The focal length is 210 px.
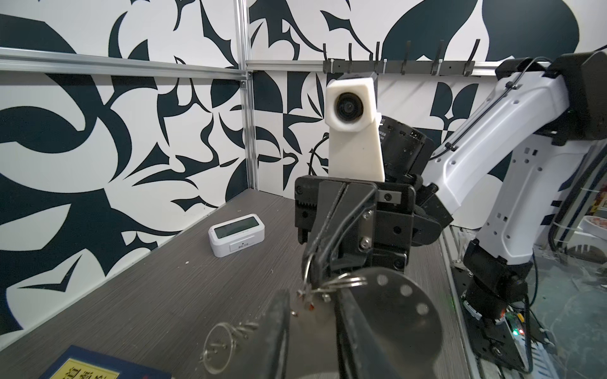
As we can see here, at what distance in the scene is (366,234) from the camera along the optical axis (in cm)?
16.3

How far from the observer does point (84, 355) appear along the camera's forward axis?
12.69 inches

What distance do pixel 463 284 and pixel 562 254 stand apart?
365mm

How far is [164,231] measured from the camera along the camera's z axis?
0.60 meters

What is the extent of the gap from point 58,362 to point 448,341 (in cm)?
62.7

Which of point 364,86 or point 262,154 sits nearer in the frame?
point 364,86

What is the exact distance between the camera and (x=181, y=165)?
626 mm

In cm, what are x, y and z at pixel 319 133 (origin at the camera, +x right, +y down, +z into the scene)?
(2.8, -16.0, 76.8)

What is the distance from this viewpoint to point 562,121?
0.27 meters

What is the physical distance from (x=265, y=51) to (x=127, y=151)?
0.51m

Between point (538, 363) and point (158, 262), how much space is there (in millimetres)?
773

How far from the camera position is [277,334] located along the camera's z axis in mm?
61

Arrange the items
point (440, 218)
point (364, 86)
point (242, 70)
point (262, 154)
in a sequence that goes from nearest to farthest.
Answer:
point (364, 86) → point (440, 218) → point (242, 70) → point (262, 154)

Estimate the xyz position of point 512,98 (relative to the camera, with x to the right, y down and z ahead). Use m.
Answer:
(0.240, -0.092, 0.252)

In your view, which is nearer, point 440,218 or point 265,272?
point 440,218

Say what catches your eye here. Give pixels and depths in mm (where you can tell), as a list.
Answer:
- holed metal plate (403, 305)
- white digital clock (236, 234): 549 mm

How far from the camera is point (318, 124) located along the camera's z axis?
29.82 inches

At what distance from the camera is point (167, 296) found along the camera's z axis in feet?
1.43
